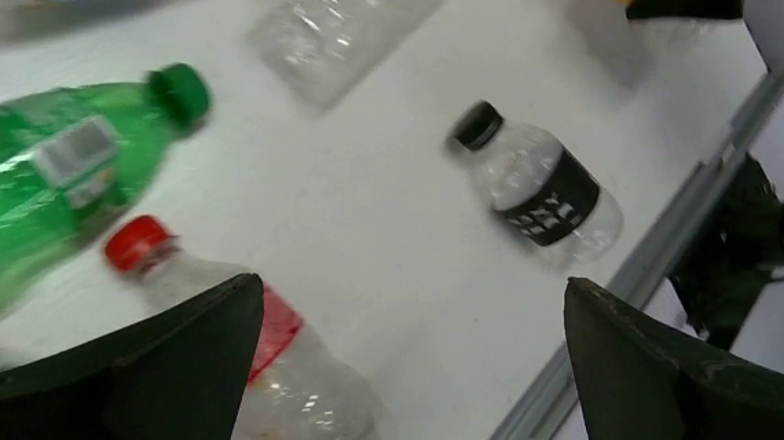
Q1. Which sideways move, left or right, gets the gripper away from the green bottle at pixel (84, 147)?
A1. Right

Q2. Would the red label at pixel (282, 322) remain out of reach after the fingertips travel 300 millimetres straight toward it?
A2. Nope

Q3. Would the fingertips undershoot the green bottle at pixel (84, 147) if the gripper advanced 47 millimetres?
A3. Yep

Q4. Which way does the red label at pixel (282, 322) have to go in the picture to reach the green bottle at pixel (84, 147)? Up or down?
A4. Up

